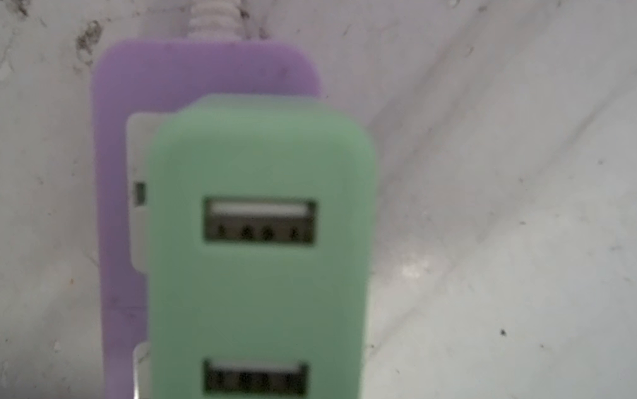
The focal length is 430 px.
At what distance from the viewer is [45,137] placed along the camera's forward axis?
0.11 m

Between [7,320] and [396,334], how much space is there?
0.397 ft

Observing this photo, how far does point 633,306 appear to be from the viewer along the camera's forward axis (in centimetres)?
15.0

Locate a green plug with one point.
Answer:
[256,301]

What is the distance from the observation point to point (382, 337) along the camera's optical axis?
0.461 feet

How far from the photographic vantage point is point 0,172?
4.32 inches

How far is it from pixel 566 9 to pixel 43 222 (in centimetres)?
15.7

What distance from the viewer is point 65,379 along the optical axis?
0.419 feet

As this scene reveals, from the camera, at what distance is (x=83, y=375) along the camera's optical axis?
129 millimetres

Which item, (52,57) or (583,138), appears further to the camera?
(583,138)

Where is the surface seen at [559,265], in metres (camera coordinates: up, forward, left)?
(-0.018, 0.143, -0.069)

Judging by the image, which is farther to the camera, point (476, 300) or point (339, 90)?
point (476, 300)

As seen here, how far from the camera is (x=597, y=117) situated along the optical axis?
0.440ft

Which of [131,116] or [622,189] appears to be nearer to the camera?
[131,116]

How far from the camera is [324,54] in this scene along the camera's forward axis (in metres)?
0.12

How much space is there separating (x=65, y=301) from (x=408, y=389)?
0.361ft

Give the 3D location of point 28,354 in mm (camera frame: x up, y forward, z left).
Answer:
(-46, 124, 92)

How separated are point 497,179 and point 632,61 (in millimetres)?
46
